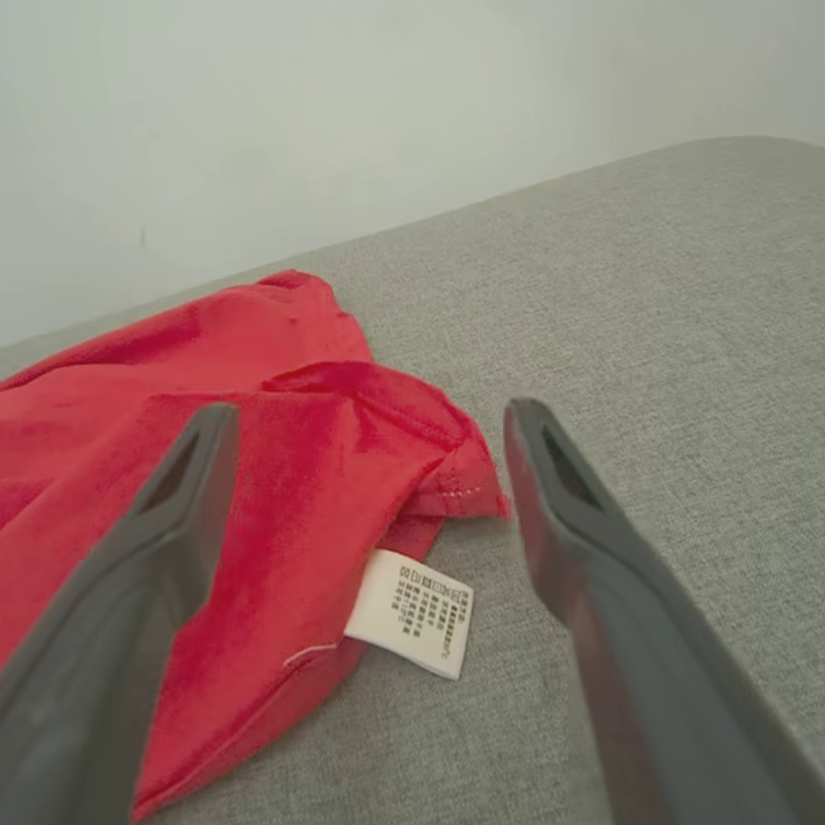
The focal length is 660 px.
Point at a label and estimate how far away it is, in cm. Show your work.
Position in the image: (411, 610)
Endpoints: (360, 590), (467, 635)
Size in pixels = sqrt((467 - 360)^2 + (635 - 590)^2) = 116 px
Real size ≈ 3.2 cm
Distance = focal length * real size / size in pixels = 660 * 3.2 / 116 = 18.2 cm
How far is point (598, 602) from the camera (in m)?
0.075
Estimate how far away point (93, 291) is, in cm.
61.3
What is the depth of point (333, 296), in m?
0.343
